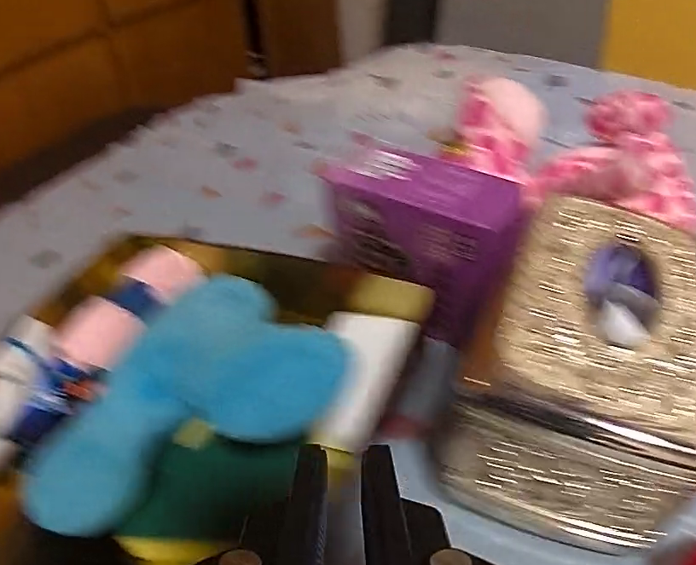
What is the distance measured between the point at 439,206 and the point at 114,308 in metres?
0.236

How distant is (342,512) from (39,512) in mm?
156

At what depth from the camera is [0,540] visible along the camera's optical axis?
0.801 feet

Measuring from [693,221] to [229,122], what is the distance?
0.625m

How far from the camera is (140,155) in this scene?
70.0cm

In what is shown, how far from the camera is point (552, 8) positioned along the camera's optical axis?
851mm

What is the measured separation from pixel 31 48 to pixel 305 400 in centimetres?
101.5

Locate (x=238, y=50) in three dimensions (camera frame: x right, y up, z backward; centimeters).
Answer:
(-28.1, 60.7, -124.8)

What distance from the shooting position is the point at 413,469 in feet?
0.902

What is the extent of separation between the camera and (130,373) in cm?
24.8

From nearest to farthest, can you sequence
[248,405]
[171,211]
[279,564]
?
[279,564]
[248,405]
[171,211]

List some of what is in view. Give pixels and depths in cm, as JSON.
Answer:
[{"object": "silver box", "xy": [602, 382], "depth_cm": 18.6}]

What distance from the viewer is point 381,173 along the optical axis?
1.084 ft

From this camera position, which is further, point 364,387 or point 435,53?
point 435,53

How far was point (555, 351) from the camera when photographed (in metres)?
0.199

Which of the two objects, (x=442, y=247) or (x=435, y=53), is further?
(x=435, y=53)

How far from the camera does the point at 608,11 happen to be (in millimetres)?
780

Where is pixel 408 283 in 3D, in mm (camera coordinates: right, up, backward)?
(37, 0, -320)
